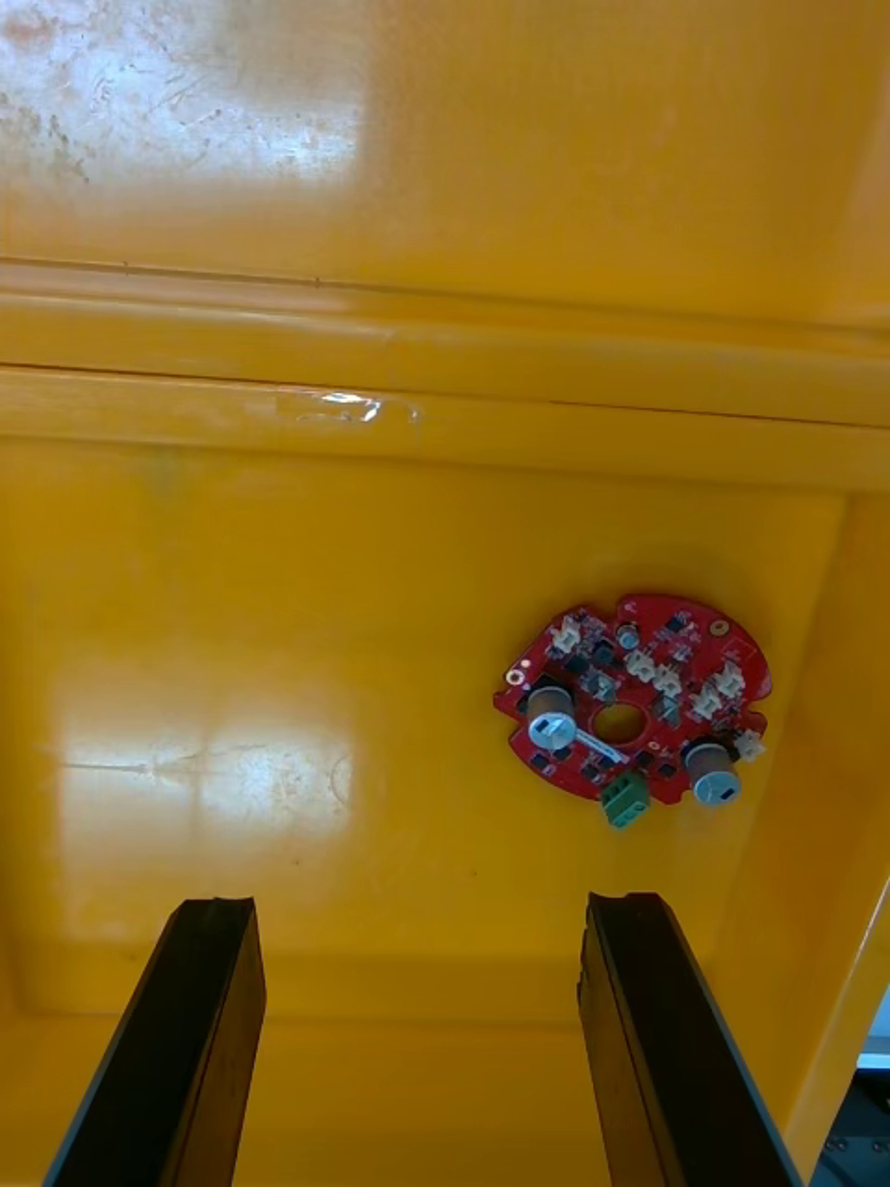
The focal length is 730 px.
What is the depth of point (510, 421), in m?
0.161
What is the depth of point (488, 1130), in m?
0.294
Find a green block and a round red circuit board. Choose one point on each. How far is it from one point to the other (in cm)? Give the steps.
Green block: pixel (622, 802), depth: about 26.2 cm
Round red circuit board: pixel (681, 674), depth: about 24.4 cm
Gap across the image: about 5.1 cm
Depth gap = 26.2 - 24.4 = 1.8 cm
Straight-line distance = sqrt(gap across the image^2 + depth gap^2) = sqrt(5.1^2 + 1.8^2) = 5.4 cm
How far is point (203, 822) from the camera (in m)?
0.277
